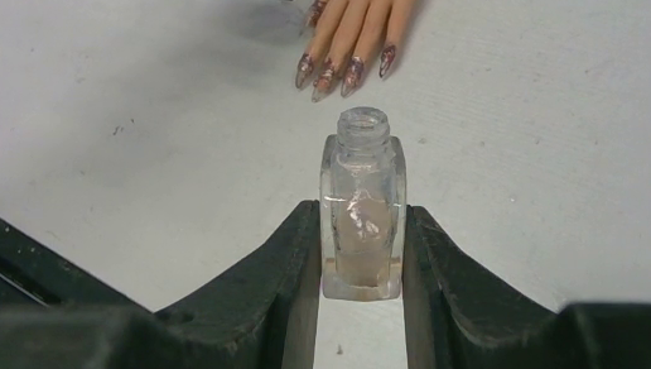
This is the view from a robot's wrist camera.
> Of point (307,130) and point (602,226), which one is farther from the camera? Return JSON.
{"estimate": "point (307,130)"}
> What's the camera depth reading for point (464,210)? Report lengths in millimetres. Return JSON.
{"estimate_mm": 366}
> Under 500 mm from the camera, point (645,102)? Return JSON.
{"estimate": true}
> Give me the depth of point (71,249). Report lengths in millimetres. Return JSON.
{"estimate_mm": 450}
> Work out how far point (164,140) is from the camera's viewpoint. Report lengths in millimetres. Return JSON.
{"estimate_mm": 469}
> I need the actual distance from point (645,102) to point (602,226), not the on-screen one. Report lengths in millimetres. Return JSON.
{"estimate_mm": 98}
